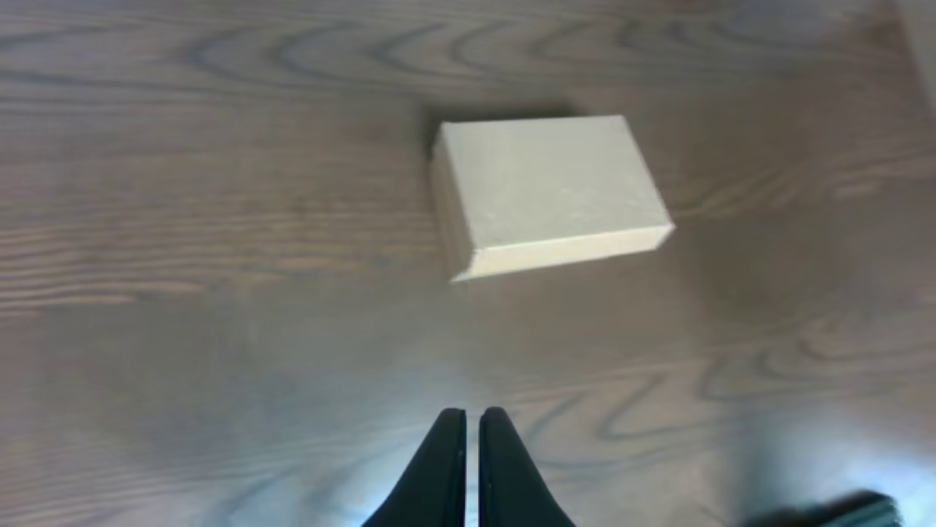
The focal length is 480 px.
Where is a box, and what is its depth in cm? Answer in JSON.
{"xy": [544, 191], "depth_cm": 44.8}
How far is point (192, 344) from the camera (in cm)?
45.1
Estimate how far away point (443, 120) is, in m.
0.558
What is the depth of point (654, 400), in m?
0.550
